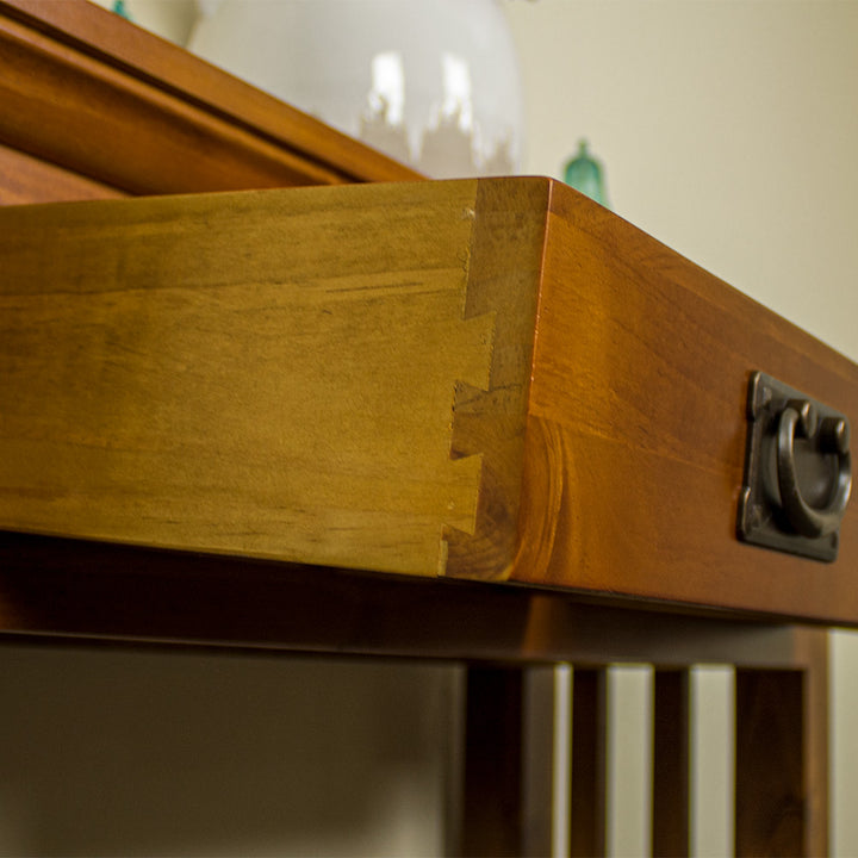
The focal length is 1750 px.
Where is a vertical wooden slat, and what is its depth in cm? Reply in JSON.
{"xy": [771, 763], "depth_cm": 83.8}
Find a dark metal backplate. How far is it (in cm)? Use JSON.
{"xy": [765, 482], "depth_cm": 54.1}
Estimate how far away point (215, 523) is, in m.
0.478
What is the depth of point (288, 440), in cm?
47.1
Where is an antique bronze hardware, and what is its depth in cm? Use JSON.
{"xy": [793, 472], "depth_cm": 54.6}
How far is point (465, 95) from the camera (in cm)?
71.4
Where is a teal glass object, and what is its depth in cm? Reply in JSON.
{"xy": [586, 175], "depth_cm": 93.1}
